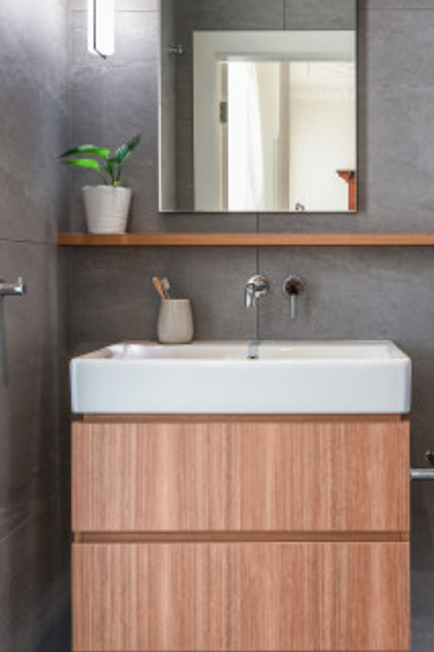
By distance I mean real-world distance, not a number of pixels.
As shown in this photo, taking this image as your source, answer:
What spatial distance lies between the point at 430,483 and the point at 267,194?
0.82 meters

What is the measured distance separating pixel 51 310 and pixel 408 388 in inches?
33.8

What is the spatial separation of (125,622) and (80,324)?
2.45 ft

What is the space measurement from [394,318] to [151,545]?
2.60 feet

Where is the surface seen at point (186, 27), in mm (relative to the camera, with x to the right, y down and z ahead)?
(-77, -743, 2151)

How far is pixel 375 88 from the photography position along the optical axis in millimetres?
2121

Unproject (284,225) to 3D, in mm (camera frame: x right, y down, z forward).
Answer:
(169, -254, 2187)

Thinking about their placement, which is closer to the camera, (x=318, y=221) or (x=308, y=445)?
(x=308, y=445)

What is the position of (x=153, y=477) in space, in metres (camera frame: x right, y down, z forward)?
(-0.12, 0.29, 1.79)

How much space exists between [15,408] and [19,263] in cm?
29

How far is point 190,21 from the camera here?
2.15 m

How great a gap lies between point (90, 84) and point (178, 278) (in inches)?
20.9

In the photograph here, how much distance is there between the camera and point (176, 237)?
83.9 inches

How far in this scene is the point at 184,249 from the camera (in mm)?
2211

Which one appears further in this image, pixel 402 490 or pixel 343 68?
pixel 343 68

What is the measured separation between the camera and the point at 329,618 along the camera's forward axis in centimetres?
179

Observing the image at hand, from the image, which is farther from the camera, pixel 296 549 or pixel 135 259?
pixel 135 259

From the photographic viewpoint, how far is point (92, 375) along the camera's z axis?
1787 millimetres

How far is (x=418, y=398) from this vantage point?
2155 mm

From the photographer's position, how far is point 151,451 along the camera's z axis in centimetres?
178

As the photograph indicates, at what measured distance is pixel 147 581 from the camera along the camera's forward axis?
1816 mm
